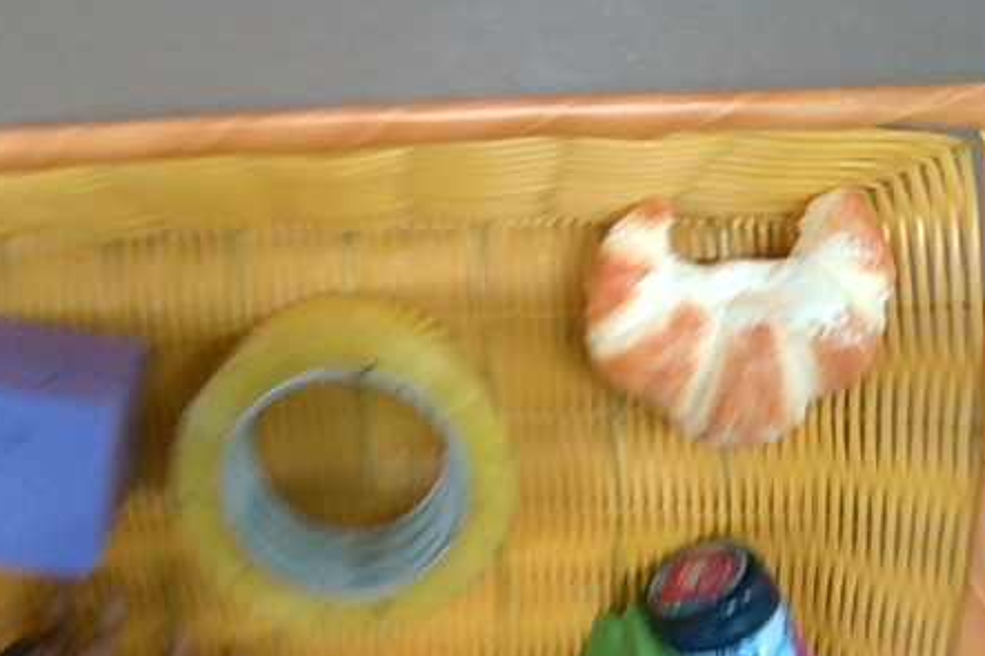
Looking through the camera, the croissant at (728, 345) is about 27.6 cm away.
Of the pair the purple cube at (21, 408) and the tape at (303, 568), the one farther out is the tape.
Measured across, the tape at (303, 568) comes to 11.2 cm.
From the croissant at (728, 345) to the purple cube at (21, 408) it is 21.9 cm.
